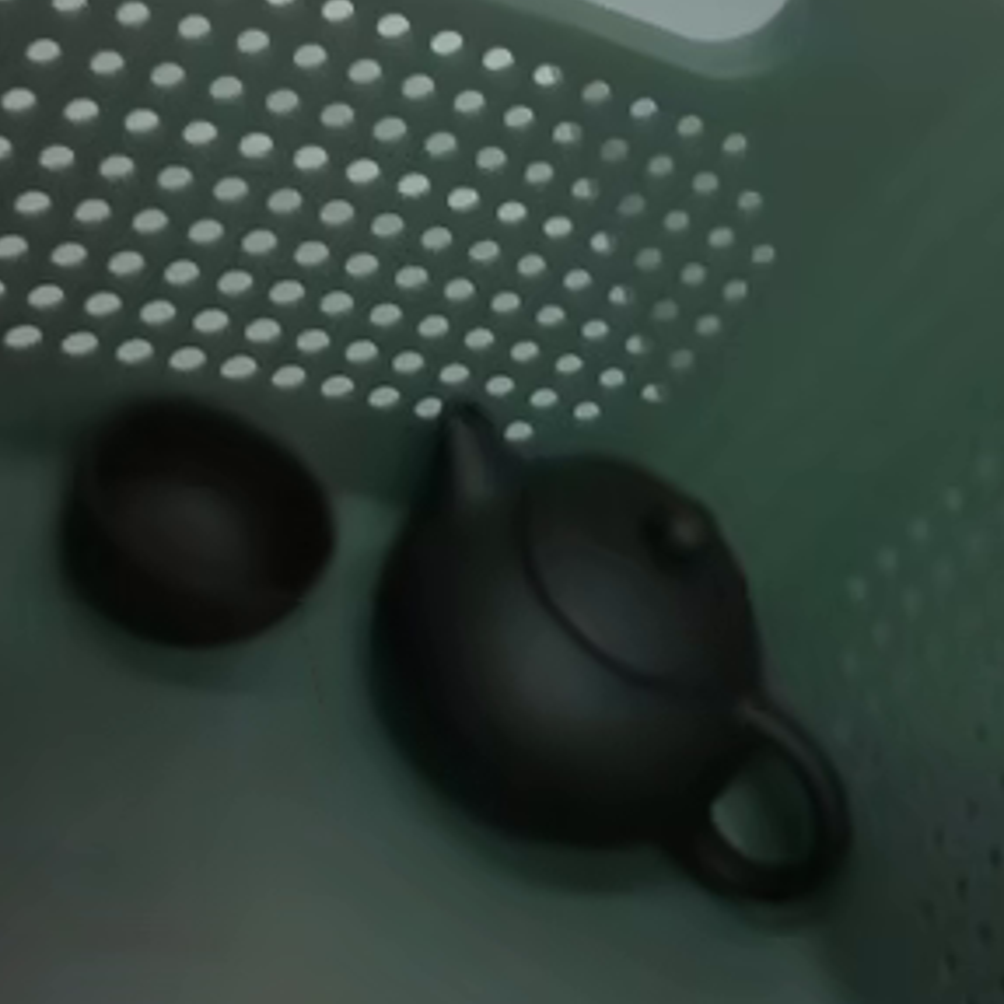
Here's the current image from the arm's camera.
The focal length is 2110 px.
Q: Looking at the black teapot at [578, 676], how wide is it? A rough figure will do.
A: Best guess: 9 centimetres.
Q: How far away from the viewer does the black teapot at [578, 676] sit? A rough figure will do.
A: About 37 centimetres.
